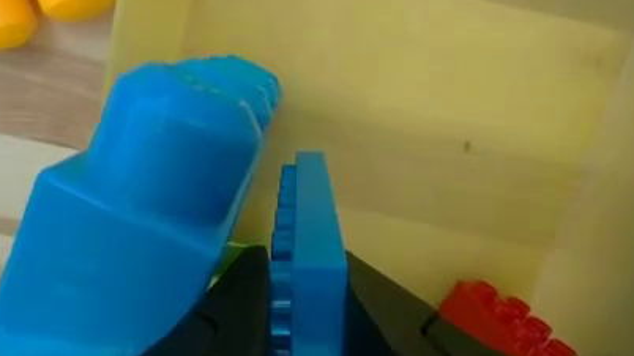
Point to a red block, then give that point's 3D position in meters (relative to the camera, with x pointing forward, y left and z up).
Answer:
[500,325], at (0.195, -0.066, -0.053)

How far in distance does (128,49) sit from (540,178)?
6.62 inches

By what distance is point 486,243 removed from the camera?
0.744ft

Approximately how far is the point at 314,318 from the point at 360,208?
134 mm

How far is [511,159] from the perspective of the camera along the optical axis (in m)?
0.218

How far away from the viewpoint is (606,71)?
8.32 inches

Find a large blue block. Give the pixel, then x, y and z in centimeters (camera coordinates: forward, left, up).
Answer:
(128, 243), at (8.1, 3.1, -1.1)

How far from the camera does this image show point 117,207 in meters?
0.080

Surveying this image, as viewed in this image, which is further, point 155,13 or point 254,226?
point 254,226

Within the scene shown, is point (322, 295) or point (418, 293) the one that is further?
point (418, 293)

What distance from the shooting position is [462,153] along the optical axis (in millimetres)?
215

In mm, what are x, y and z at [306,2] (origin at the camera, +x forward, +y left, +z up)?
(194, 4, 66)

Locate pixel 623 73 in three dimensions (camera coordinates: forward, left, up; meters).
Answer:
(0.212, -0.116, 0.040)

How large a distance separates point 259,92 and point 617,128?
0.155 meters

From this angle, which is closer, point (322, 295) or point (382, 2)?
point (322, 295)

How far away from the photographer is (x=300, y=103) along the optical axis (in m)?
0.203

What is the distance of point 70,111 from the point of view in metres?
0.195

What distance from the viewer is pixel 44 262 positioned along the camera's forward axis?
79mm

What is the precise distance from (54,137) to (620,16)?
22.3cm
